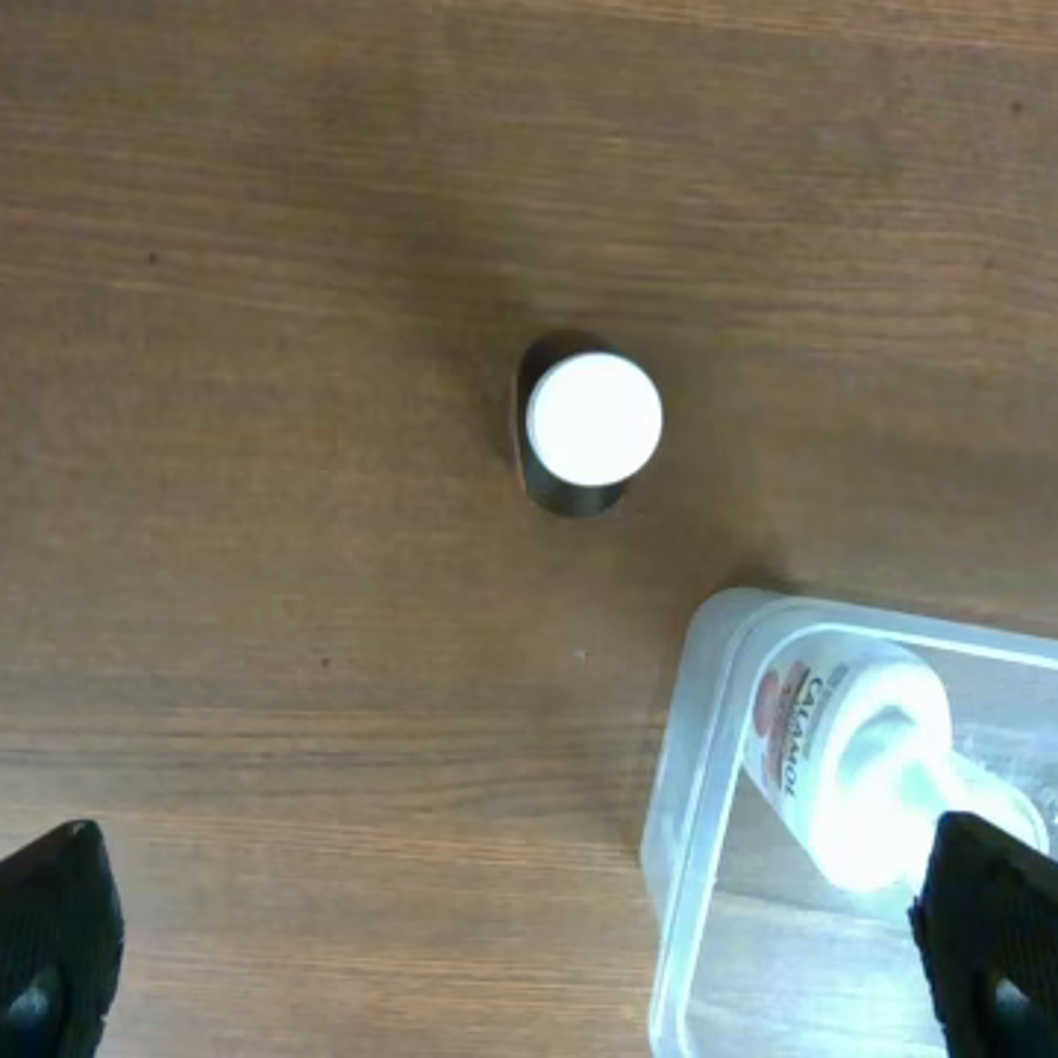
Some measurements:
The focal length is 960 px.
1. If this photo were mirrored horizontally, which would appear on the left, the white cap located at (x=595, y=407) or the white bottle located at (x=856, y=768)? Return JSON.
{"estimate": "the white bottle"}
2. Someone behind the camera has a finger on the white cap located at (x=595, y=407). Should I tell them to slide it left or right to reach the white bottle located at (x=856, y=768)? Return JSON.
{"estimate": "right"}
